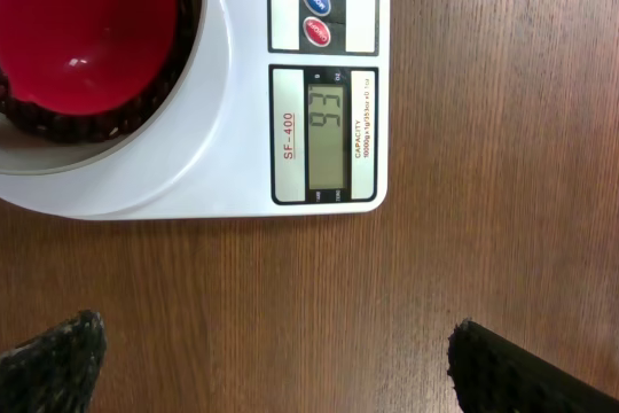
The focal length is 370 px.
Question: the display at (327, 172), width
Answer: 1.9 cm.

